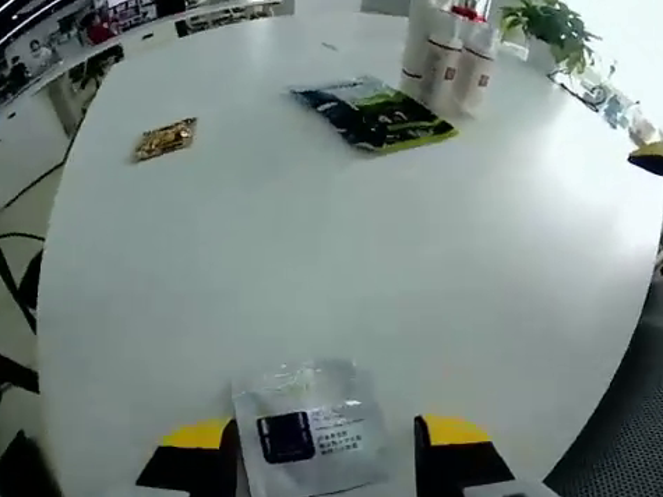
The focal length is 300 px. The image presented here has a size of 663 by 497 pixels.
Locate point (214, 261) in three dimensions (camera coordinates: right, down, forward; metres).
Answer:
(-0.068, 0.007, 0.162)

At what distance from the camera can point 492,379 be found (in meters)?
0.13

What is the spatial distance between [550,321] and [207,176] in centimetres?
26.2

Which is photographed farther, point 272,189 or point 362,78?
point 362,78

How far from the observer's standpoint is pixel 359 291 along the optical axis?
0.15 meters

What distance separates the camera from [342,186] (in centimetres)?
20.3

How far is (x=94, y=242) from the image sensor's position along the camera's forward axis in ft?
0.56

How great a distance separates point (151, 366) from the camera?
0.12 meters

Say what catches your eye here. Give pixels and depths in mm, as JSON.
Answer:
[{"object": "table", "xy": [420, 268], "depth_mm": 165}, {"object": "sachet", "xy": [306, 432], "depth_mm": 109}, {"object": "packet", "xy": [376, 113], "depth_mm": 266}]

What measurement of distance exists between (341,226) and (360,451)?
0.12 m

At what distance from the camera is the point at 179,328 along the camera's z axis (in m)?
0.14

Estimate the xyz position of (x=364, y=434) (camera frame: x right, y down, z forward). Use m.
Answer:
(0.015, 0.081, 0.110)

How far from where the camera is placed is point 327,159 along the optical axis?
8.73 inches

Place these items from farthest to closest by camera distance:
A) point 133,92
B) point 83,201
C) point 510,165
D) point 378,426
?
point 133,92 > point 510,165 > point 83,201 > point 378,426

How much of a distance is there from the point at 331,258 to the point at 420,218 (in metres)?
0.07

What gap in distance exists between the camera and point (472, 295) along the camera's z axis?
156 millimetres

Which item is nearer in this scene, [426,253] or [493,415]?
[493,415]

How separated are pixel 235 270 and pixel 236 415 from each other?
0.259ft
